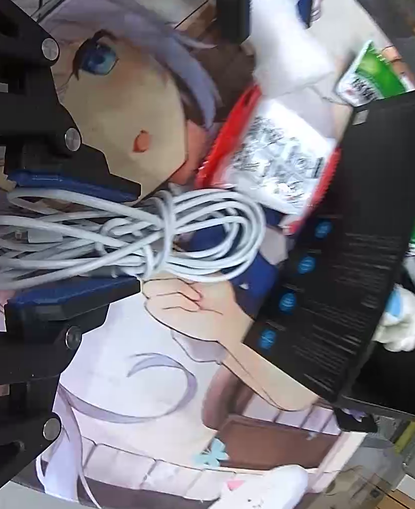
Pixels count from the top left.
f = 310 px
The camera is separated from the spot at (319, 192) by 14.8 centimeters.
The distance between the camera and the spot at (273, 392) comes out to 18.1 centimeters.
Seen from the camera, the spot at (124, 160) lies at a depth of 13.0 centimeters.
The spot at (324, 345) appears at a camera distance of 11.8 centimeters.
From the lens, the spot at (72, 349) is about 7.9 centimeters away.
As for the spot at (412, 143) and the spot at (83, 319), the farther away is the spot at (412, 143).
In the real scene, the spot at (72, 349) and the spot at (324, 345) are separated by 9.6 centimeters, point to point.
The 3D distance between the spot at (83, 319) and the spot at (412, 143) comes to 16.4 centimeters.
